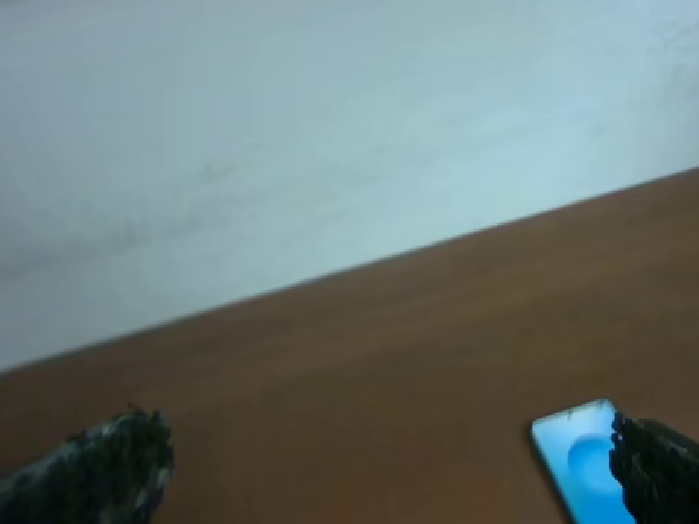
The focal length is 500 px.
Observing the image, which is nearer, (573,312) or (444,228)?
(573,312)

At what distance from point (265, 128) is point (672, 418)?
0.466 meters

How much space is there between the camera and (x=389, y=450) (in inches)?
16.91

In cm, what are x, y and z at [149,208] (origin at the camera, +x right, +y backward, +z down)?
(-21.1, -54.9, -5.7)

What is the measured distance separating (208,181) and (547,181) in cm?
41.1

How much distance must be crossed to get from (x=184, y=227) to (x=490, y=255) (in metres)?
0.360

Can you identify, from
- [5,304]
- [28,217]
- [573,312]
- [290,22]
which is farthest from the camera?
[5,304]

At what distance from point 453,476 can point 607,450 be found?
0.125 meters

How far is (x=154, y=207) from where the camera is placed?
0.549m

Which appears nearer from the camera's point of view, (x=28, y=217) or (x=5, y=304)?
(x=28, y=217)

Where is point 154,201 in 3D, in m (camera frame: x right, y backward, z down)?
(-0.205, -0.545, -0.064)

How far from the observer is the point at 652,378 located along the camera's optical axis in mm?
416

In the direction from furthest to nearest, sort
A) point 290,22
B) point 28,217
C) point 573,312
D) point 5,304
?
point 5,304
point 28,217
point 573,312
point 290,22

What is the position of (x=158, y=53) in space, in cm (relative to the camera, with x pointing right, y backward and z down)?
(-17.2, -46.9, -19.0)

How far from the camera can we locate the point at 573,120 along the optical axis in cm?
57.2

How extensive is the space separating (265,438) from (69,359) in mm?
307

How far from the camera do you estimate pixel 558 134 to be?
1.901 feet

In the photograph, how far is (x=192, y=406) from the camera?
1.725 ft

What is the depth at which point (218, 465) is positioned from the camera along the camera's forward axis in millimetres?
462

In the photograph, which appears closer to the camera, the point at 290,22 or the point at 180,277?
the point at 290,22

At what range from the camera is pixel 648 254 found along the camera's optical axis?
1.767 feet

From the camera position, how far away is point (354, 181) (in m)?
0.570
